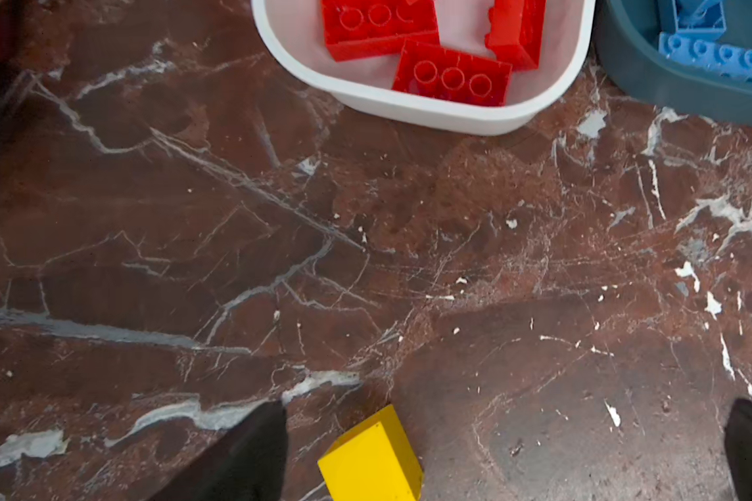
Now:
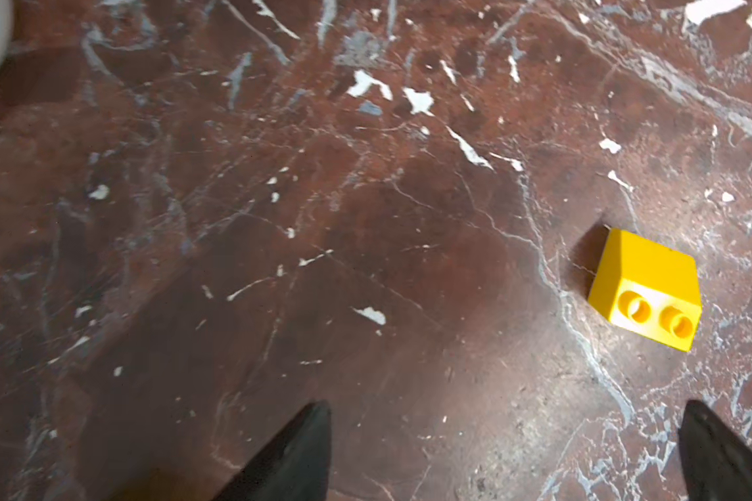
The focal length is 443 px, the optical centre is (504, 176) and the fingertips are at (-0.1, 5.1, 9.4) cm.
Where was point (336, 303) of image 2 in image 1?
[597, 389]
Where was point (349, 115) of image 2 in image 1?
[668, 283]
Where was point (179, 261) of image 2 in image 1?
[528, 293]
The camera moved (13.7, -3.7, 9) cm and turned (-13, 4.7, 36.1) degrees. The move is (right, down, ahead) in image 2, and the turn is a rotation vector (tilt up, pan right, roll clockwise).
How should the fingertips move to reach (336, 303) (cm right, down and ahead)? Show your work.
Match in image 1: (597, 389)
Lens distortion: small
Without the rotation = (597, 389) rotated by (13, -4.7, -36.1) degrees = (627, 204)
Shift in x = 627 - 336 = 291 px
Pixels from centre = 627 - 504 = 123 px
Depth = (focal length * move right - pixels from centre * move ahead) / shift = (443 * 13.7 - 123 * 9) / 291 = (6069.1 - 1107) / 291 = 4962.1 / 291 = 17.1 cm
Right of the camera ≈ -6.5 cm
Down from the camera ≈ 4.6 cm
Offset = (right, down, depth) - fingertips = (-6.5, 4.6, 17.1) - (-0.1, 5.1, 9.4) = (-6.4, -0.5, 7.7) cm
Between the fingers? no
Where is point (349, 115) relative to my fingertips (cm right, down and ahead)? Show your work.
Match in image 1: (668, 283)
Lens distortion: small
Without the rotation = (668, 283) rotated by (13, -4.7, -36.1) degrees = (630, 84)
Shift in x = 630 - 349 = 281 px
Pixels from centre = 630 - 504 = 126 px
Depth = (focal length * move right - pixels from centre * move ahead) / shift = (443 * 13.7 - 126 * 9) / 281 = (6069.1 - 1134) / 281 = 4935.1 / 281 = 17.6 cm
Right of the camera = (x - centre x) * depth / focal length = (349 - 504) * 17.6 / 443 = -6.2 cm
Down from the camera = (y - centre y) * depth / focal length = (115 - 176) * 17.6 / 443 = -2.4 cm
Offset = (right, down, depth) - fingertips = (-6.2, -2.4, 17.6) - (-0.1, 5.1, 9.4) = (-6.1, -7.5, 8.2) cm
Between the fingers? no
